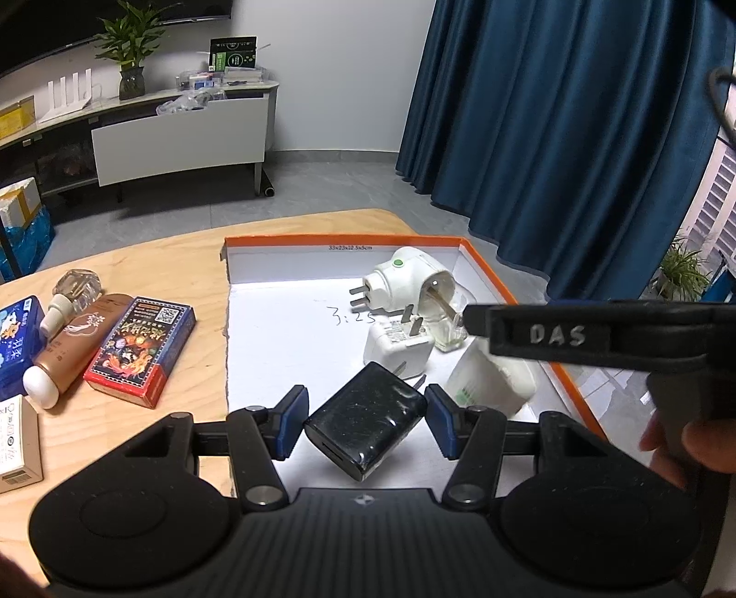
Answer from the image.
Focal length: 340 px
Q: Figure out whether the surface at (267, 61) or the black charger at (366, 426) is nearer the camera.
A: The black charger at (366, 426)
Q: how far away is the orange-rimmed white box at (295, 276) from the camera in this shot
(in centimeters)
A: 30 cm
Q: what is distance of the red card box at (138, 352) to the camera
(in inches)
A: 8 in
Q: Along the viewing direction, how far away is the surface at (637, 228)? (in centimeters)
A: 68 cm
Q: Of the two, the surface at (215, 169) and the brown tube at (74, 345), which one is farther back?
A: The surface at (215, 169)
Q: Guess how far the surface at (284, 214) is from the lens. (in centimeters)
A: 118 cm
